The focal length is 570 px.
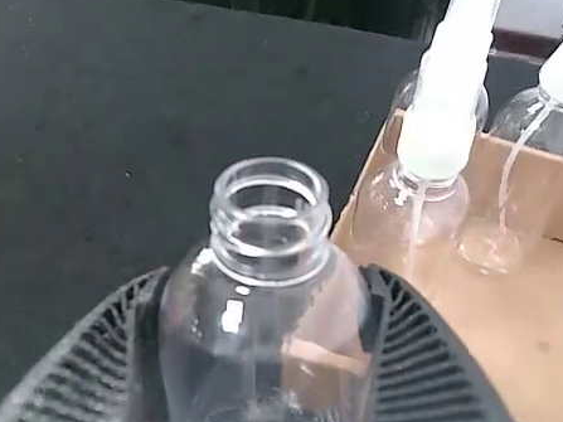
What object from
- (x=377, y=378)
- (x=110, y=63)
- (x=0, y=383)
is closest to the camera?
(x=377, y=378)

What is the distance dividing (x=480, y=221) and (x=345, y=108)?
0.102 metres

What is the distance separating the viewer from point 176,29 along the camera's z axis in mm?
377

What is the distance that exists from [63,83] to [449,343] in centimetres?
30.5

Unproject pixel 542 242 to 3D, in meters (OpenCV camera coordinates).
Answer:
(0.130, 0.016, 0.294)

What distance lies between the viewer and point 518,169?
0.861ft

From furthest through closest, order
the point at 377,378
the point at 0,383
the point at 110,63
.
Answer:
the point at 110,63 > the point at 0,383 > the point at 377,378

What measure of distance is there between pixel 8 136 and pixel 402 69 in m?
0.241

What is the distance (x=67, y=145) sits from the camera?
31.2 cm

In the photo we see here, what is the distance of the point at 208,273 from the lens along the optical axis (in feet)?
0.362

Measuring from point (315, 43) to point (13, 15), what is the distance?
0.674ft

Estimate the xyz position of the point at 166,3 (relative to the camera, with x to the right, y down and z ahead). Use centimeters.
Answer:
(-8.0, -14.6, 39.4)

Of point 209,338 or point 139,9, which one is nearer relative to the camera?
point 209,338

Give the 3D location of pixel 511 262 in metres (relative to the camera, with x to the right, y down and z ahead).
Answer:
(0.112, 0.025, 0.286)

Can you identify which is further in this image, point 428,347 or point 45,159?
point 45,159

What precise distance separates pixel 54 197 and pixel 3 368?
0.295 feet

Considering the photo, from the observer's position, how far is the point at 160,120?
32.7 cm

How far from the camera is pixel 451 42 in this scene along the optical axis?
0.165 meters

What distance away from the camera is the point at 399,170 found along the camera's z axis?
197mm

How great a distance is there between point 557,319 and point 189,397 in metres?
0.210

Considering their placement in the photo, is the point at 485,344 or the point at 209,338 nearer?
the point at 209,338

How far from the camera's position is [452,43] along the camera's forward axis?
0.539ft

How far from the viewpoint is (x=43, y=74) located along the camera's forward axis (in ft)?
1.131
